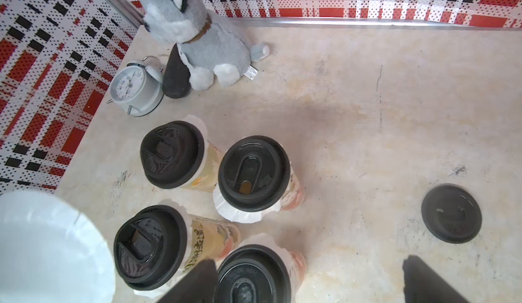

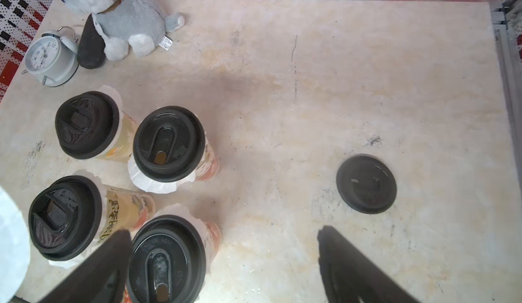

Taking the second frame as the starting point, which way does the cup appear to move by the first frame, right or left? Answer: right
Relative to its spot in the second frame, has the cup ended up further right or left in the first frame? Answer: right
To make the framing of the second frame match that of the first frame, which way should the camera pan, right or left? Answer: left
